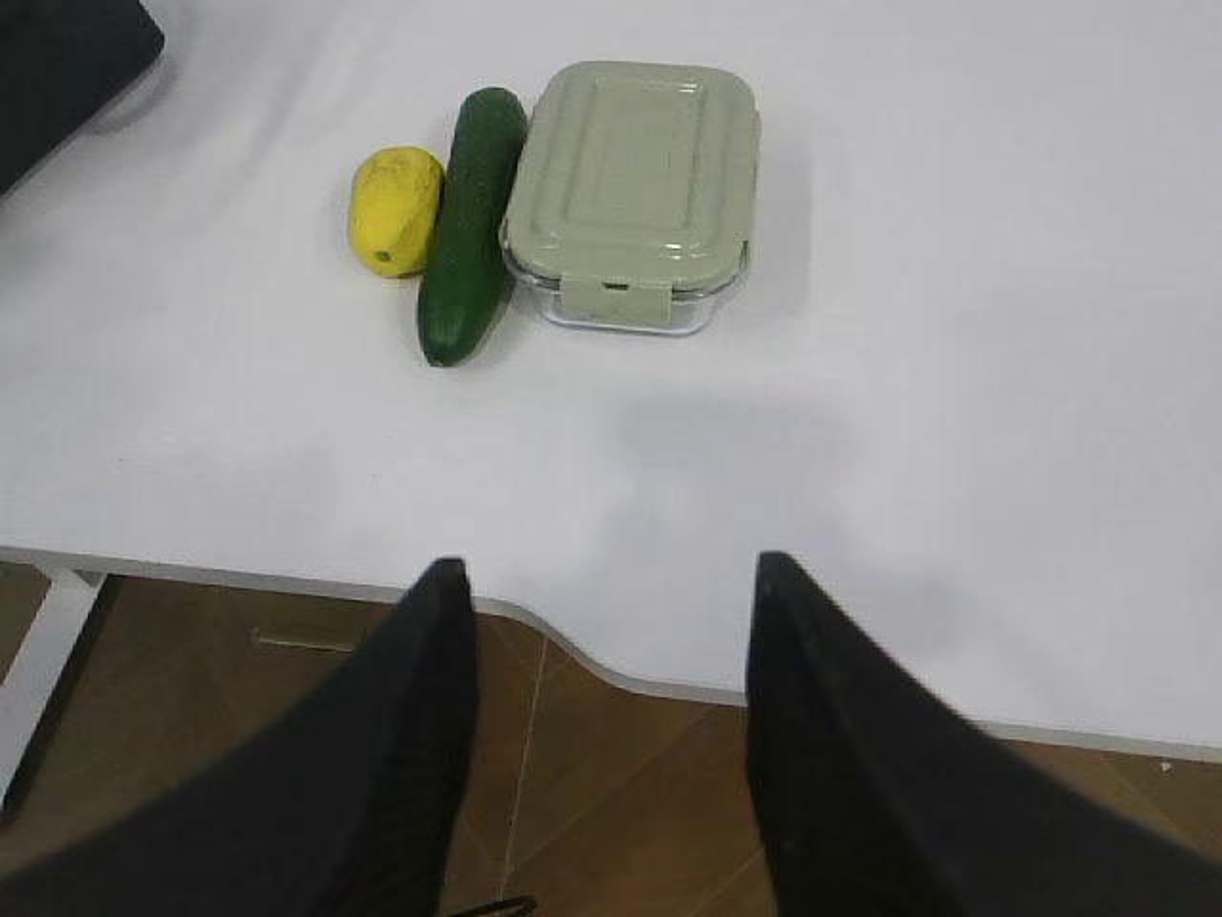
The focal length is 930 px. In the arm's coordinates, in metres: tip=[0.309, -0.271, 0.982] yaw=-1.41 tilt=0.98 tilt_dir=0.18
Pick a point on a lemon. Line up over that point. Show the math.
Lemon: at (396, 190)
Going straight down, the gripper lands at: (613, 859)
Error right in the image ~ -0.095 m
Error up in the image ~ 0.279 m
Image right, in the arm's axes = (cos(yaw), sin(yaw)) = (cos(-1.41), sin(-1.41)) = (0.160, -0.987)
Image up, in the arm's axes = (-sin(yaw), cos(yaw)) = (0.987, 0.160)
Move = error right * image right + error up * image up = -0.095 * (0.160, -0.987) + 0.279 * (0.987, 0.160) = (0.260, 0.138) m
Target = tip + move = (0.309, -0.271) + (0.260, 0.138) = (0.569, -0.133) m
Distance to move = sqrt(0.260**2 + 0.138**2) = 0.294 m
Lined up already (within 0.02 m)? 0.294 >= 0.02, so no
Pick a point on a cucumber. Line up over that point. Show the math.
Cucumber: at (464, 285)
Going straight down, the gripper lands at: (613, 859)
Error right in the image ~ -0.061 m
Error up in the image ~ 0.231 m
Image right, in the arm's axes = (cos(yaw), sin(yaw)) = (cos(-1.41), sin(-1.41)) = (0.160, -0.987)
Image up, in the arm's axes = (-sin(yaw), cos(yaw)) = (0.987, 0.160)
Move = error right * image right + error up * image up = -0.061 * (0.160, -0.987) + 0.231 * (0.987, 0.160) = (0.218, 0.097) m
Target = tip + move = (0.309, -0.271) + (0.218, 0.097) = (0.527, -0.174) m
Distance to move = sqrt(0.218**2 + 0.097**2) = 0.239 m
Lined up already (within 0.02 m)? 0.239 >= 0.02, so no
